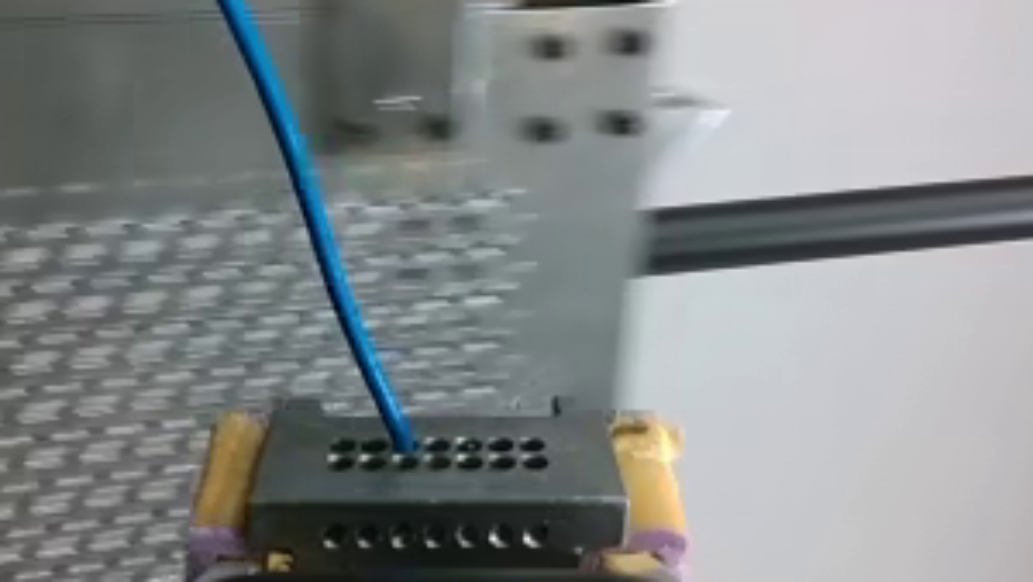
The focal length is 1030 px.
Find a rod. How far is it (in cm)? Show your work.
Location: (903, 218)
Endpoints: (893, 187), (899, 248)
Size in pixels = √((899 − 893)² + (248 − 187)²) = 61 px
Physical size ≈ 2.8 cm
Distance from the camera = focal length × physical size ÷ size in pixels = 1030 × 2.8 ÷ 61 = 47.3 cm
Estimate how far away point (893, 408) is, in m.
0.526
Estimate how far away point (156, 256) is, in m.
0.376
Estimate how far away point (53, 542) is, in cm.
41.0
